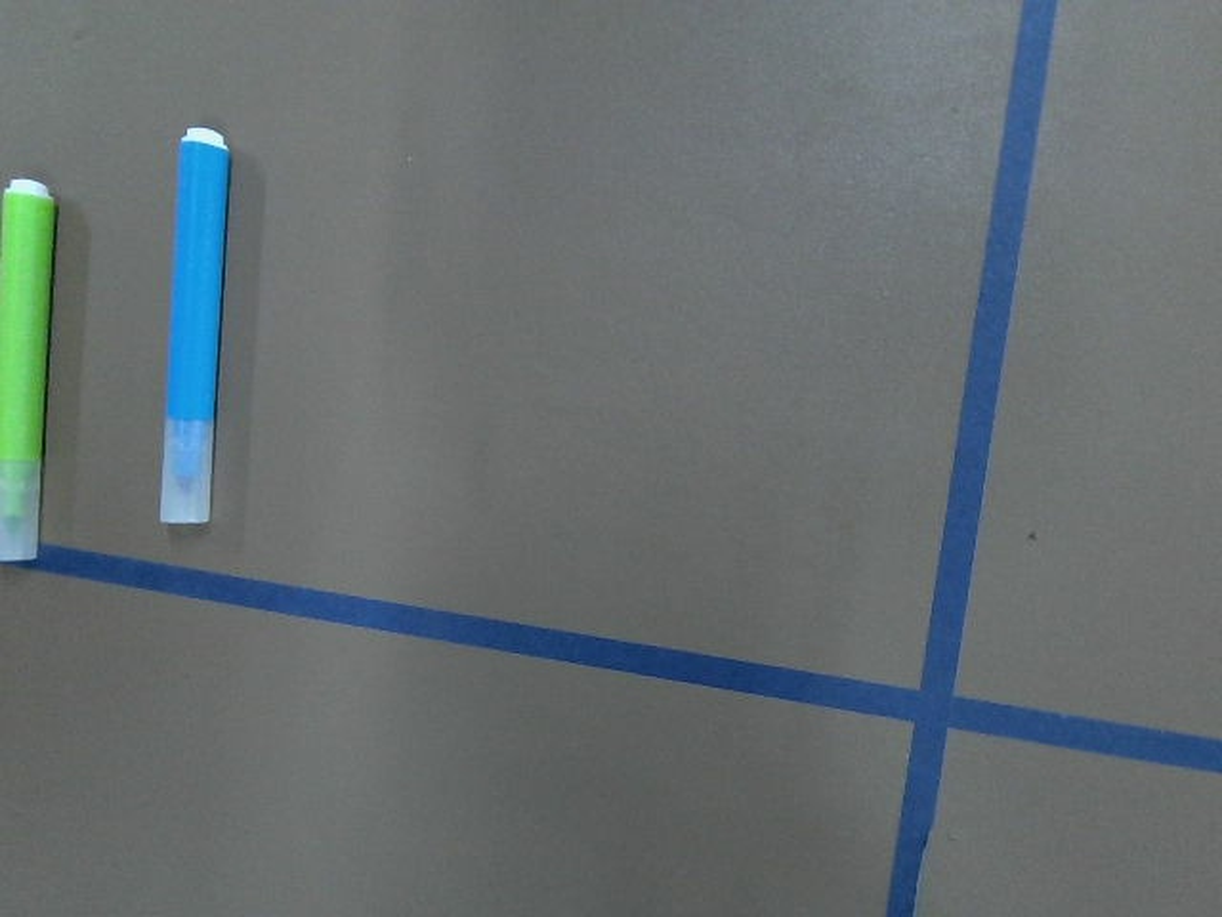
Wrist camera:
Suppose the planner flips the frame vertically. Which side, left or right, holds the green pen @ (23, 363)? left
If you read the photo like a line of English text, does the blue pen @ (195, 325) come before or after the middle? before
